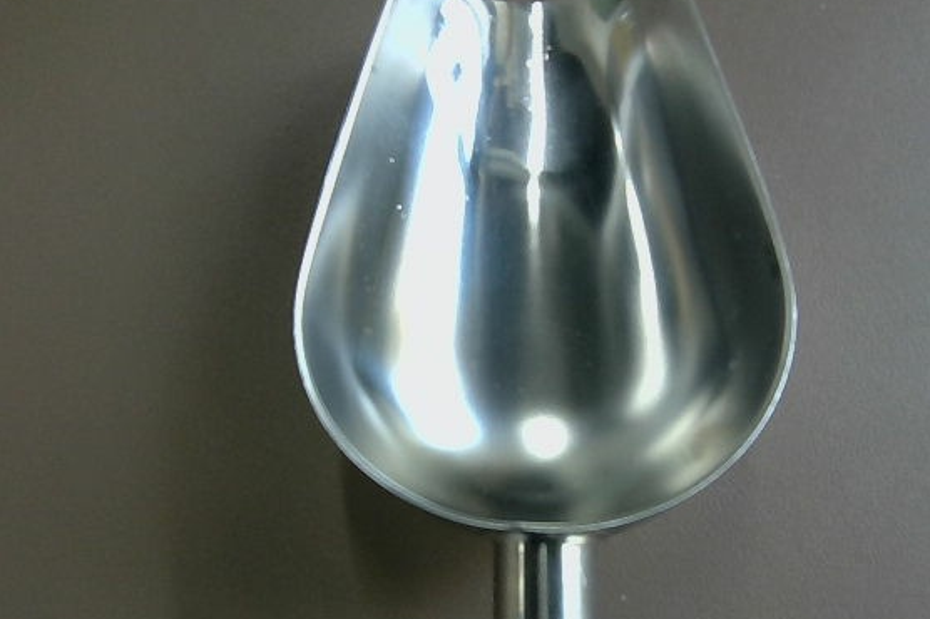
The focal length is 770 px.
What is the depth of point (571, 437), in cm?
17.1
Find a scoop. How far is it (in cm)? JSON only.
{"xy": [544, 313], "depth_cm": 18.3}
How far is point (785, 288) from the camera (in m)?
0.162
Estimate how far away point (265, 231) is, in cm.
20.2
